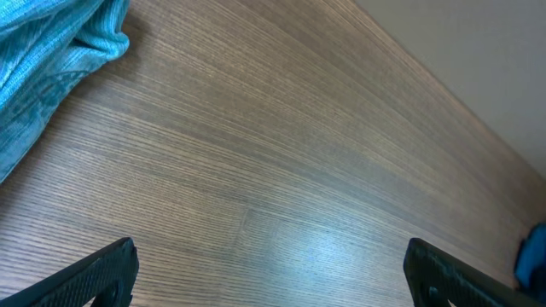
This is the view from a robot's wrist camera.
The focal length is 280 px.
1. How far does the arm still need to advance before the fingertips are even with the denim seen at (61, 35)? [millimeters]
Around 97 mm.
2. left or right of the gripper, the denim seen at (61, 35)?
Left.
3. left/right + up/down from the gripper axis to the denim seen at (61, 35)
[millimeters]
Left by 119 mm, then up by 64 mm.
